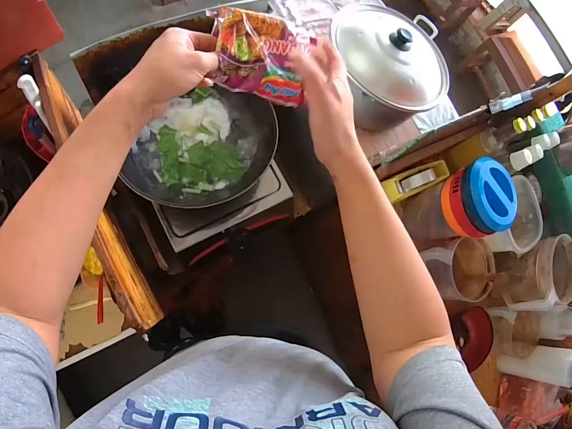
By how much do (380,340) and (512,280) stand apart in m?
0.578

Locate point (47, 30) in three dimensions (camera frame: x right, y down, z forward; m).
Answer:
(-0.424, -0.355, 0.458)

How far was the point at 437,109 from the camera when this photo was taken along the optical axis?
0.967 meters

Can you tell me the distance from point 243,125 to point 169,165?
16.6 centimetres

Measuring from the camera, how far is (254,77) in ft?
1.175

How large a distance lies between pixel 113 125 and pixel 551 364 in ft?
3.613

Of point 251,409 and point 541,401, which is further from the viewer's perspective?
point 541,401

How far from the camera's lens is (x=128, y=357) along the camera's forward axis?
92.6 centimetres

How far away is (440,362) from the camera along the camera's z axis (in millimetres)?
295

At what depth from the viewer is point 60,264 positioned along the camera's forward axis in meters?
0.260

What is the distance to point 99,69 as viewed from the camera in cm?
50.2

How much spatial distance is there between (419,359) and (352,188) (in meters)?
0.195

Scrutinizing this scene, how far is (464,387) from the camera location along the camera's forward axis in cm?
25.8

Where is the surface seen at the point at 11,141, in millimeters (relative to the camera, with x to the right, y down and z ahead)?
(-572, -169, 548)

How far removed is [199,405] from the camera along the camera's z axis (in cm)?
26.3

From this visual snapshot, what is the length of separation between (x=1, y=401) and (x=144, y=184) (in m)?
0.484

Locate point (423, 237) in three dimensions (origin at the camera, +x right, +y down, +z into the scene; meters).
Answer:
(0.315, 0.049, 0.742)

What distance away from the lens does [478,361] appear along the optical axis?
28.41 inches

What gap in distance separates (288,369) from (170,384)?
0.453 ft
